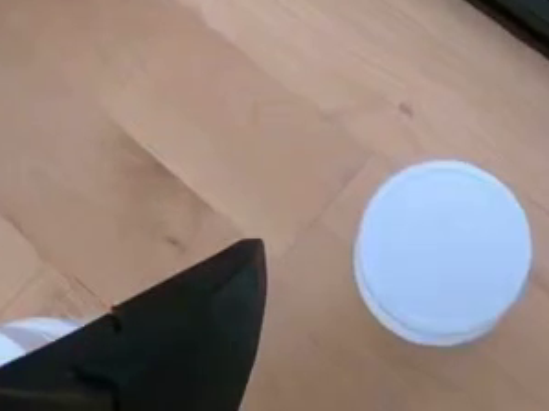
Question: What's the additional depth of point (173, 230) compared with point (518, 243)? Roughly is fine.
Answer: about 9 cm

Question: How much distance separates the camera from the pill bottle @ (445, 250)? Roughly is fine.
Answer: about 12 cm

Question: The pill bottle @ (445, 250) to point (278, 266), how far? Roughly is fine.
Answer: about 8 cm

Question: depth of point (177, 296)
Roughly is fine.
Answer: about 8 cm

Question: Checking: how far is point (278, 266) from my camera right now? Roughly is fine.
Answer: about 19 cm

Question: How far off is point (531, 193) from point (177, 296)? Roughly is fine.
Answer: about 14 cm

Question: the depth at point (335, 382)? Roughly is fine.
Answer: about 18 cm

